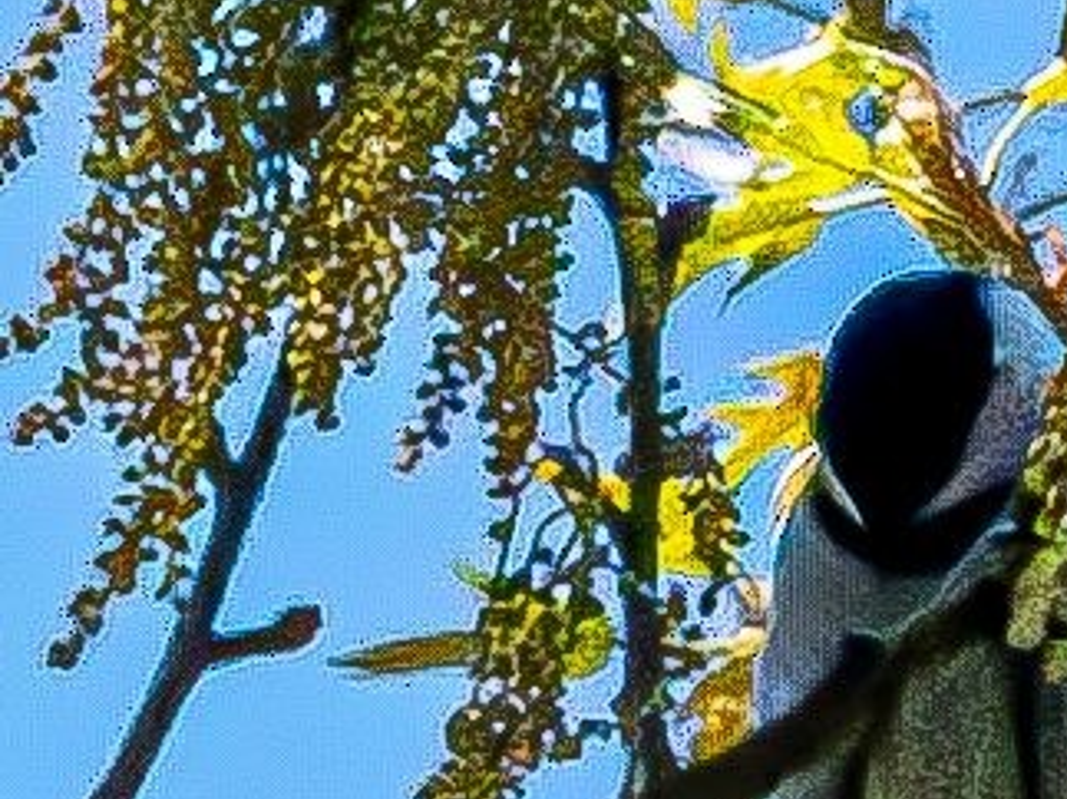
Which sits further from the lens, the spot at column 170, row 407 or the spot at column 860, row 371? It's the spot at column 860, row 371.
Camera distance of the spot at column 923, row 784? Around 20.5 in.
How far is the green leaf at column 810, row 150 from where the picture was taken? Roughly 20.2 in.
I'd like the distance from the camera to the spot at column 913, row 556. About 20.2 in.
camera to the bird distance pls 20.5 in.
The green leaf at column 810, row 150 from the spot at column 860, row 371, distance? The distance is about 0.9 in.
